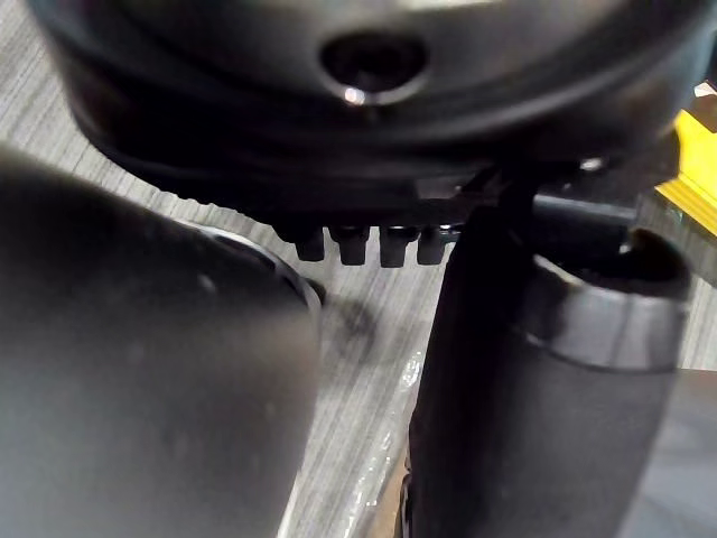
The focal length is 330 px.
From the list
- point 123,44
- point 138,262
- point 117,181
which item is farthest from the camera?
point 117,181

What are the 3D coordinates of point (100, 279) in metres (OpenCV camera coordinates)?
(-0.044, -0.001, 0.054)

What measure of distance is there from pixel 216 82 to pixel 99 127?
2.7cm

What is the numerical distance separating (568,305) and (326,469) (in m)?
0.668

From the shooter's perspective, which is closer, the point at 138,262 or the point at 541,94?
the point at 541,94

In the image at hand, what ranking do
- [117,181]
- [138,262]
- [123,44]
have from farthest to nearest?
1. [117,181]
2. [138,262]
3. [123,44]

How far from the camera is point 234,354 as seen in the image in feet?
0.285

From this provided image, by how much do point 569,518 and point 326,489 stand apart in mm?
664

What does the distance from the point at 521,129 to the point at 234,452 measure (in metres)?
0.089

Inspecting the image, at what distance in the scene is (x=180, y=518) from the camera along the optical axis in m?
0.064

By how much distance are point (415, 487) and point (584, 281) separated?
0.231 feet

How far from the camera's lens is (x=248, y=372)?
107 mm

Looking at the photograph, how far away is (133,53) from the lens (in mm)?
36

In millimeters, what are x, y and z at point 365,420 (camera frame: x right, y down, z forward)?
(-16, 248, 623)

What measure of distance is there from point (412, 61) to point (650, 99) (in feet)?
0.092

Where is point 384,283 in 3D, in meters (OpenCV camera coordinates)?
(0.020, -0.007, 0.617)

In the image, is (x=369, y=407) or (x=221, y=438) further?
(x=369, y=407)

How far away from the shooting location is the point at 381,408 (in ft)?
2.066

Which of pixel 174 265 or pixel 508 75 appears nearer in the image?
pixel 508 75

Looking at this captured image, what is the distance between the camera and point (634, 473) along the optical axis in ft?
0.153

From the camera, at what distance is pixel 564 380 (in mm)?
43

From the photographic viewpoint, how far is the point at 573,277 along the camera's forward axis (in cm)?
3.9

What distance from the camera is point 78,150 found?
0.528m
